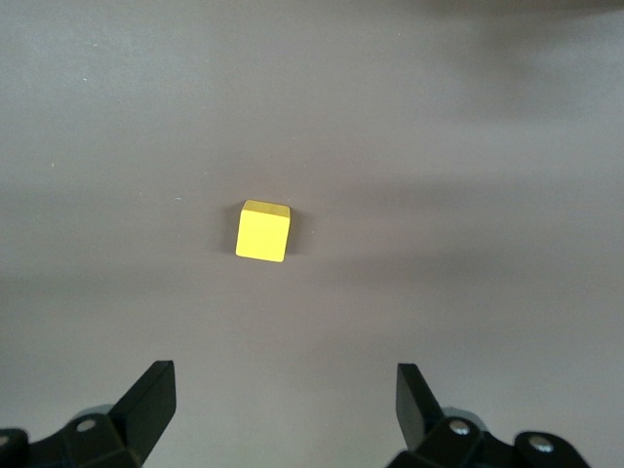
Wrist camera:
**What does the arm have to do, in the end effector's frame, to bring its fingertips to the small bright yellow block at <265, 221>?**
Left 1.4 in, up 1.9 in and forward 8.6 in

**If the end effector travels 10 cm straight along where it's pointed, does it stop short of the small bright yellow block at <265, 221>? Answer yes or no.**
Yes

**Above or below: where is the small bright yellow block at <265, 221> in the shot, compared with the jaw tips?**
Above

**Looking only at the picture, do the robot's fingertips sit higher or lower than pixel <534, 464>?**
Higher

